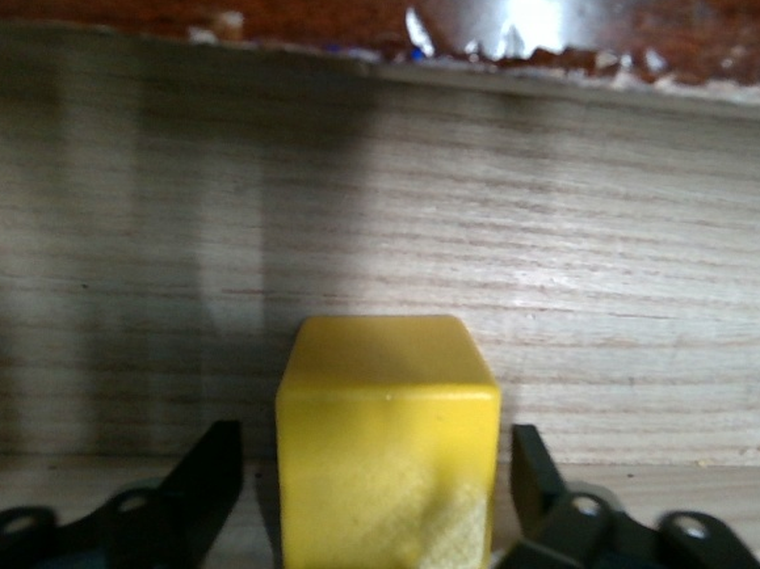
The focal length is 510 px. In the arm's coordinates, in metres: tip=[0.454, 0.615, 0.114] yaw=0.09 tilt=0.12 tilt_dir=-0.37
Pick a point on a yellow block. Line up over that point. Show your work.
Yellow block: at (387, 438)
Where the gripper would land: (380, 441)
Gap right in the image ≈ 0.000 m
Gap up in the image ≈ 0.026 m
Image right, in the arm's axes = (cos(yaw), sin(yaw)) = (cos(0.09), sin(0.09)) = (0.996, 0.090)
Image up, in the arm's axes = (-sin(yaw), cos(yaw)) = (-0.090, 0.996)
Move = gap right · image right + gap up · image up = 0.000 · (0.996, 0.090) + 0.026 · (-0.090, 0.996) = (-0.002, 0.026) m
New position = tip + move = (0.454, 0.615) + (-0.002, 0.026) = (0.452, 0.641) m
Length of the move = √((-0.002)² + 0.026²) = 0.026 m
Lined up before moving (within 0.02 m)? 0.026 ≥ 0.02, so no
